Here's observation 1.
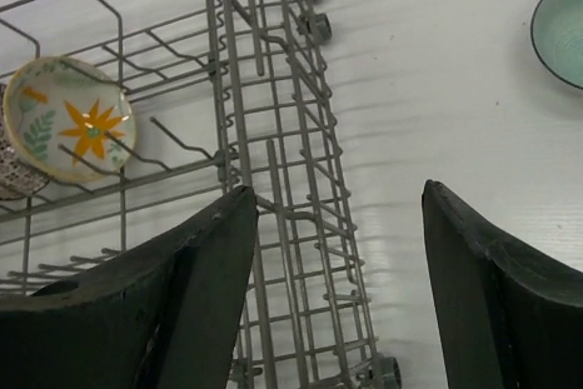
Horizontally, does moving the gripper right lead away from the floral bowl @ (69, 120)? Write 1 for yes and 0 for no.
1

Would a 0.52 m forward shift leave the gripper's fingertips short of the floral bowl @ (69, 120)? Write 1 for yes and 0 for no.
0

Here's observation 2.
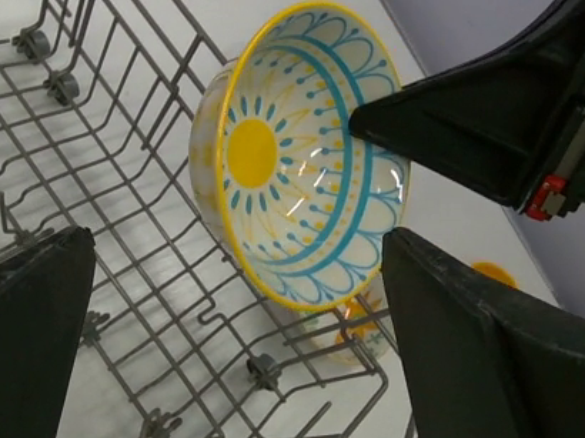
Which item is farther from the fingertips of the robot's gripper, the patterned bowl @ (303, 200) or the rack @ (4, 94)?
The rack

